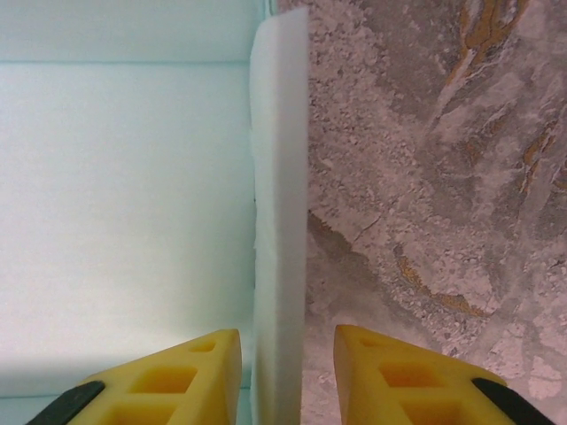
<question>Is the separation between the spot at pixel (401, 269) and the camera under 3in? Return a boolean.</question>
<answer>false</answer>
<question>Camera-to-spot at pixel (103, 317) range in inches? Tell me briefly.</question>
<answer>Looks like 4.2in.</answer>
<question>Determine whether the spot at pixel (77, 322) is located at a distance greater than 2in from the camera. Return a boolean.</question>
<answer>true</answer>
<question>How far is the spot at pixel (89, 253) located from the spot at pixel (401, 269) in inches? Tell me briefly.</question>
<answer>3.7in or so.</answer>
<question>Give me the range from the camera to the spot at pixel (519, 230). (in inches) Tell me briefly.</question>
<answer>Roughly 4.1in from the viewpoint.</answer>
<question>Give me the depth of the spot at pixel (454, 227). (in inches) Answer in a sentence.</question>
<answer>It's 4.0in away.</answer>
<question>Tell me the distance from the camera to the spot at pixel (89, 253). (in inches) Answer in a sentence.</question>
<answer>It's about 4.1in away.</answer>
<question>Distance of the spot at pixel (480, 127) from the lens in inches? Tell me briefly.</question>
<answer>3.8in or so.</answer>
